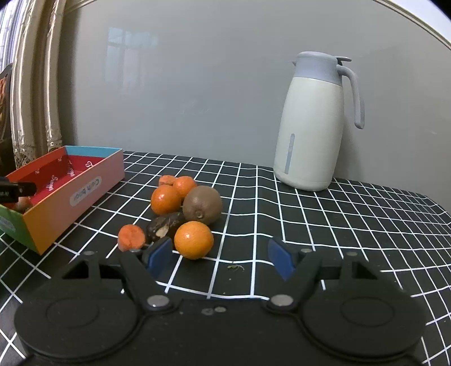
If a crop box centered on the kiwi located at (202, 205) were slid until it was centered on the white thermos jug located at (310, 131), would it slide left or right?
1) left 2) right
Answer:
2) right
Cropping in from just one edge, from which edge, top or bottom, would the kiwi located at (202, 205) survive longer than the white thermos jug located at (310, 131)?
1) bottom 2) top
Answer:
2) top
If the picture were mirrored vertically, on which side of the white thermos jug located at (310, 131) would the tangerine located at (193, 239) show up, right or left?
1) right 2) left
Answer:
2) left
If the box located at (83, 182) were dragged vertically to the bottom of the photo, would the bottom-left quarter contain it?
1) yes 2) no
Answer:
1) yes
